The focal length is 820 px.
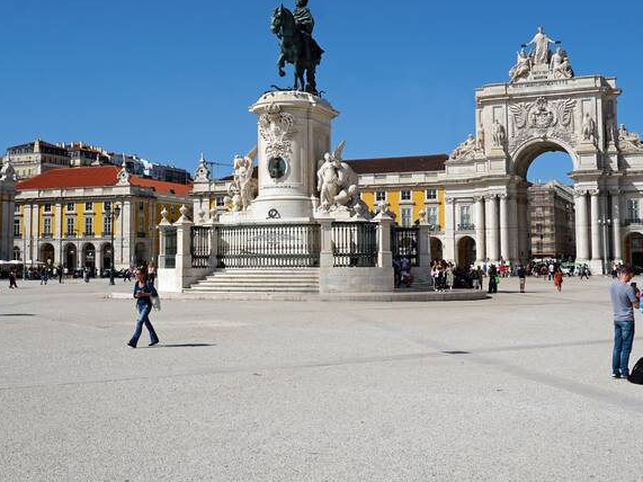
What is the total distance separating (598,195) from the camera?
7803cm

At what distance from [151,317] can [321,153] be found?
33.8 ft

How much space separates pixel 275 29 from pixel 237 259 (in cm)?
755

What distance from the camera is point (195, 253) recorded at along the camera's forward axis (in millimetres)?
25980

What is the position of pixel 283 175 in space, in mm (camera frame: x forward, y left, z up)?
(25686, 1208, 2077)

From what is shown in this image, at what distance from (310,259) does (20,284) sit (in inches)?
1374

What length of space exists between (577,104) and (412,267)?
59.1 metres

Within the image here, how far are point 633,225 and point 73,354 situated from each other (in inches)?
2919

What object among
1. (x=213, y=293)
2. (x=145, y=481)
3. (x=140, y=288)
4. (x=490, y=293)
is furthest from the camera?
(x=490, y=293)

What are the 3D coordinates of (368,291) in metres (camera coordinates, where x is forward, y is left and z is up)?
(23.44, -1.35, -1.43)

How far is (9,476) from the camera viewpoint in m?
5.43

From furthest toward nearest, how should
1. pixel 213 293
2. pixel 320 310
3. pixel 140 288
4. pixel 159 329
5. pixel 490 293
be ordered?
pixel 490 293 → pixel 213 293 → pixel 320 310 → pixel 159 329 → pixel 140 288

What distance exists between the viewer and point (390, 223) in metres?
24.0

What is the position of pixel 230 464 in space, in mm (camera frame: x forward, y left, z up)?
(5753, 638, -1562)

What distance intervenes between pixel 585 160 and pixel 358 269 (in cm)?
6053

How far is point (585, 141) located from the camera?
78.5 m

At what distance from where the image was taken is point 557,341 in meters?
13.1

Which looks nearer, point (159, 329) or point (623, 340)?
point (623, 340)

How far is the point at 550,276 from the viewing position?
6495 cm

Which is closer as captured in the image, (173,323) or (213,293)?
(173,323)

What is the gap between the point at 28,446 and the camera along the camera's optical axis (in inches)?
244

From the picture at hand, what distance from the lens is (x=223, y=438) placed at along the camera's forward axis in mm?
6483

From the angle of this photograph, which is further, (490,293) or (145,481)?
(490,293)
